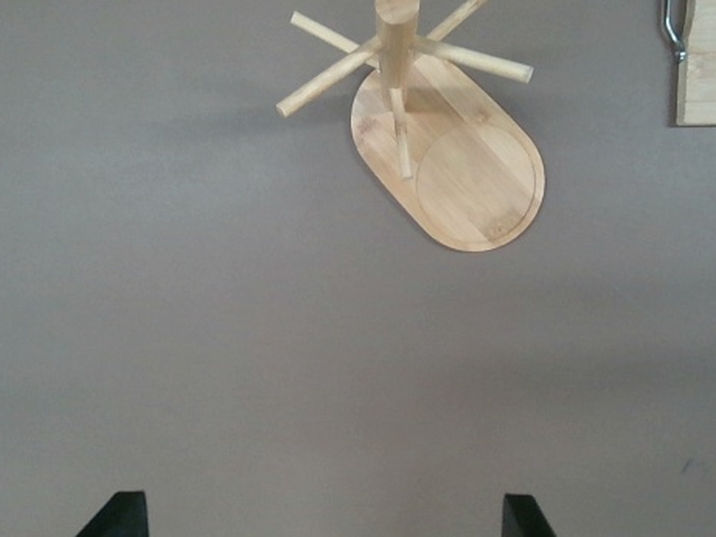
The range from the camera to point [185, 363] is 26 inches.
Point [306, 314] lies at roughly 25 inches from the camera.
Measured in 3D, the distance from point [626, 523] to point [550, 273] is 12 inches.
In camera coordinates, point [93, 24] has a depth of 25 inches.
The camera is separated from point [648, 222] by 24 inches.
